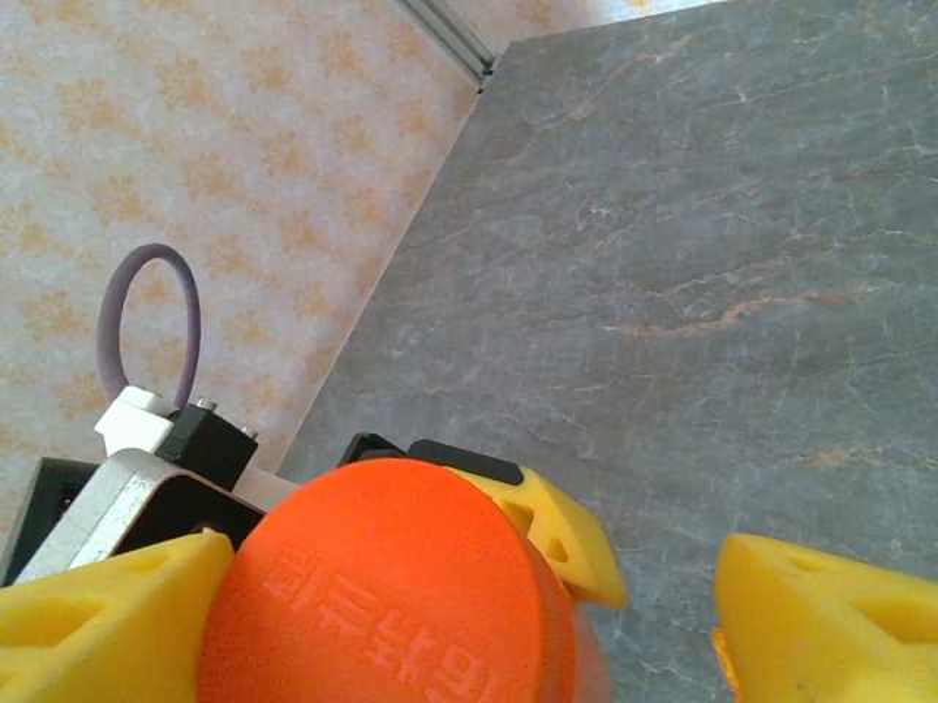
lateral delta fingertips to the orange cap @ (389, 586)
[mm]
The TCP must translate sideways to align with the orange cap @ (389, 586), by 12mm left.
